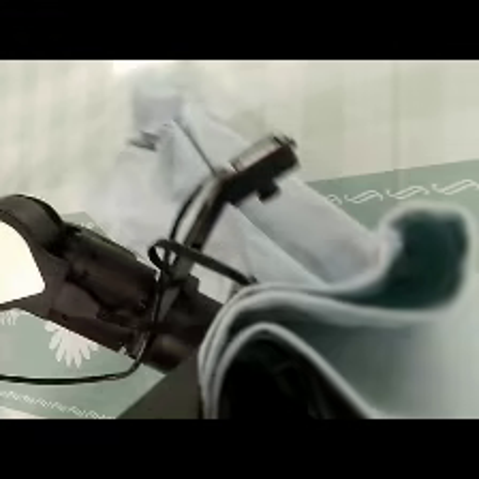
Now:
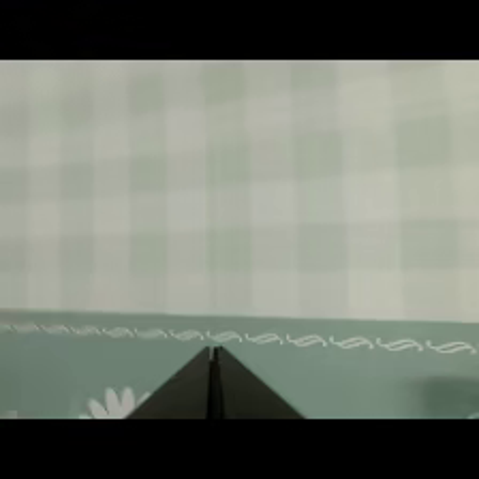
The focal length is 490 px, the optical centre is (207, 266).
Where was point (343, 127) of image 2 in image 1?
out of view
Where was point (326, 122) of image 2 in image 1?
out of view
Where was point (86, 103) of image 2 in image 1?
out of view
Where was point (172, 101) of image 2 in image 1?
out of view
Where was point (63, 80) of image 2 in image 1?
out of view
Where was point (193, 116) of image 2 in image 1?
out of view
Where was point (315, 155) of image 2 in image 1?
out of view
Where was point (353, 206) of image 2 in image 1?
out of view
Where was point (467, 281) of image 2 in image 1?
out of view
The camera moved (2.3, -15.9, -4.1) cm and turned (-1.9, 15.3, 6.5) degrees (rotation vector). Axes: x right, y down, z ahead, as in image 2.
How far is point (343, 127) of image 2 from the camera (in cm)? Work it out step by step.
In image 1: out of view, so can't triangulate
Depth ≈ 41.2 cm
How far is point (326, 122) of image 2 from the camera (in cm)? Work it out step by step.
In image 1: out of view, so can't triangulate
Depth ≈ 41.8 cm
